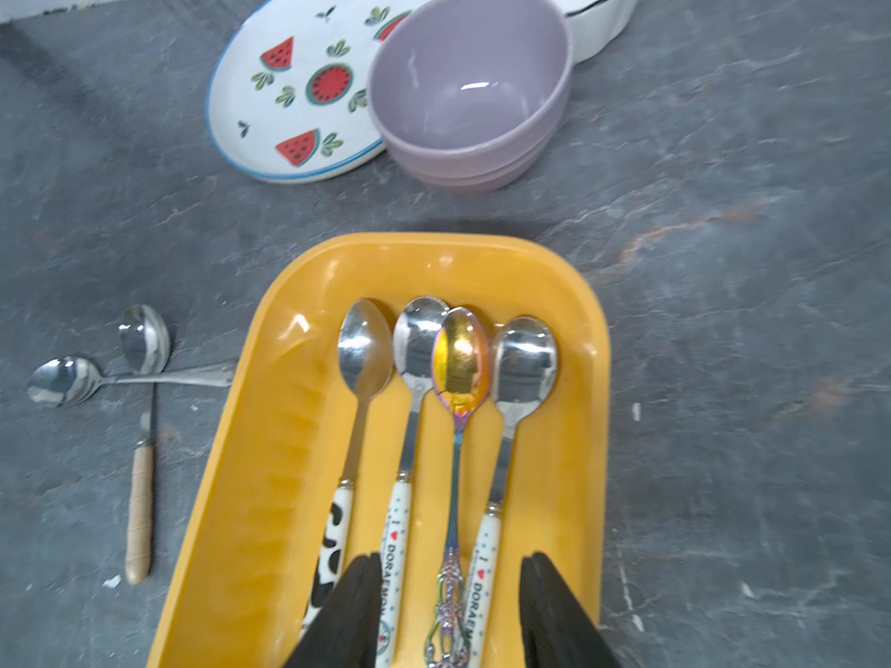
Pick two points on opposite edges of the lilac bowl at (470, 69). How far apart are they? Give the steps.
True span ≈ 11.2 cm
Opposite edges: (368, 96), (568, 96)
Span in the image = 568 − 368 = 200 px
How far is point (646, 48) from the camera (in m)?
0.27
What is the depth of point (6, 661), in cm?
24.1
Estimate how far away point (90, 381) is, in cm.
28.8
